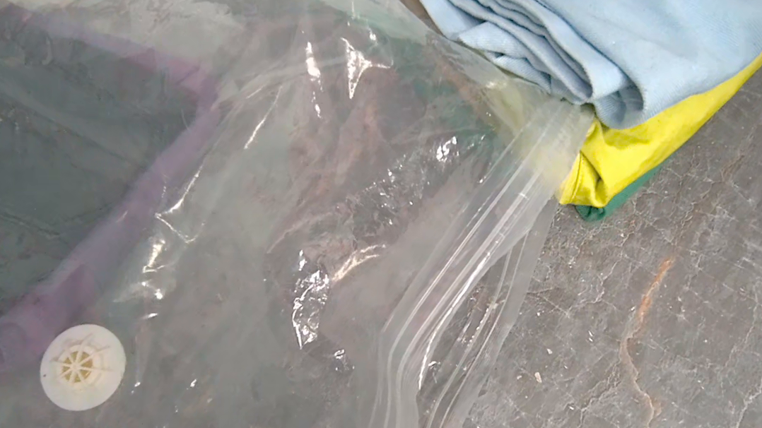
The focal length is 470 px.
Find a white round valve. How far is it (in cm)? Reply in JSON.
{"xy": [83, 368], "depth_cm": 33.4}
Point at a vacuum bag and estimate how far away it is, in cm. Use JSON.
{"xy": [278, 264], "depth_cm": 35.9}
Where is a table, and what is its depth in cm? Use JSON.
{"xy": [748, 292], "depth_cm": 33.6}
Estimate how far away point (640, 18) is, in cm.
27.6
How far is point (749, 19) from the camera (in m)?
0.285
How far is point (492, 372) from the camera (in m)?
0.323
